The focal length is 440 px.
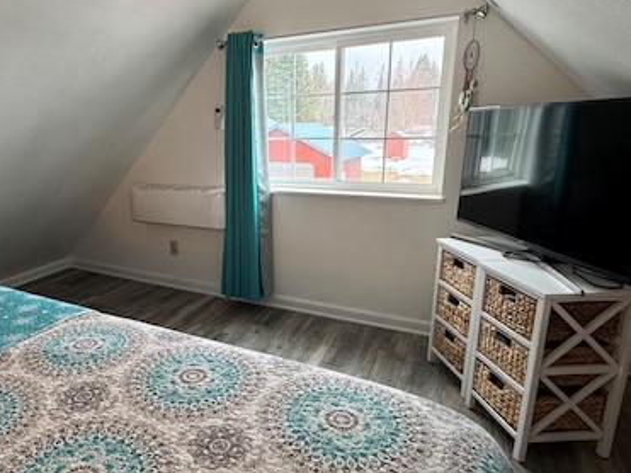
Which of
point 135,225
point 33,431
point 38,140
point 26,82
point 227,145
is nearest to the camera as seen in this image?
point 33,431

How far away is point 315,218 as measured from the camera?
287 centimetres

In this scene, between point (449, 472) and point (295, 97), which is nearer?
point (449, 472)

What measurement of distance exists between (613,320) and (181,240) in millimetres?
2536

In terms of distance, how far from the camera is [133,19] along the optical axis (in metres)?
2.08

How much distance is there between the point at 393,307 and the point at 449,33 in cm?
156

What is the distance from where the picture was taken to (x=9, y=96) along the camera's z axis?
186 cm

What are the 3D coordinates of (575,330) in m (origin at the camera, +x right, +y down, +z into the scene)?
(0.89, 0.34, 1.79)

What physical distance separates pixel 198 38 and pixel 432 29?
1346mm

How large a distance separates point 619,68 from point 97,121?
2.51 meters

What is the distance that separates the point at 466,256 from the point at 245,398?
139 centimetres

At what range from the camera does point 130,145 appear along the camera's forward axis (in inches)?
119

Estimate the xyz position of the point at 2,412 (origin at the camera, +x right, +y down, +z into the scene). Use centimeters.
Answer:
(-72, 41, 88)

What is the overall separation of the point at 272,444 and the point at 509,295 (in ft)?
4.25

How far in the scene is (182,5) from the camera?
7.44 feet

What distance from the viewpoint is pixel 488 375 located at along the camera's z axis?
6.69ft

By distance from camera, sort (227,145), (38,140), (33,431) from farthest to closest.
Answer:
(227,145), (38,140), (33,431)

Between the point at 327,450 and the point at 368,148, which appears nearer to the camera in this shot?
the point at 327,450

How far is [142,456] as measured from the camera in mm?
821

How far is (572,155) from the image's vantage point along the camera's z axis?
185 cm

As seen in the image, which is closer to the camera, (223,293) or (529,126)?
(529,126)

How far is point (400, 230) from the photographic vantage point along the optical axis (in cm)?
274

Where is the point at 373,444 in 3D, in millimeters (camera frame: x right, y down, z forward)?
(106, 428, 942)
